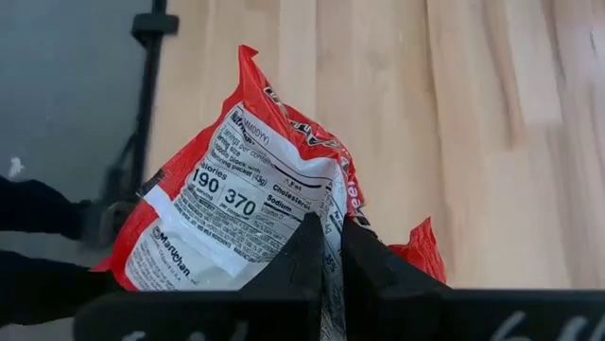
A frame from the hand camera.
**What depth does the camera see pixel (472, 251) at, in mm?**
Roughly 300 millimeters from the viewpoint.

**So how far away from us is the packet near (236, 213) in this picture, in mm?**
The packet near (236, 213) sits about 124 millimeters away.

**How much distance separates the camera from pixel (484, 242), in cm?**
The camera is 30 centimeters from pixel (484, 242).

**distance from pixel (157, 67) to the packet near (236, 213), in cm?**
Approximately 32 centimeters.

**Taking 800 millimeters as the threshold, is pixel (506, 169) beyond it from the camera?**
no

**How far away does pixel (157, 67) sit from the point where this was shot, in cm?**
Somewhere near 37 centimeters.

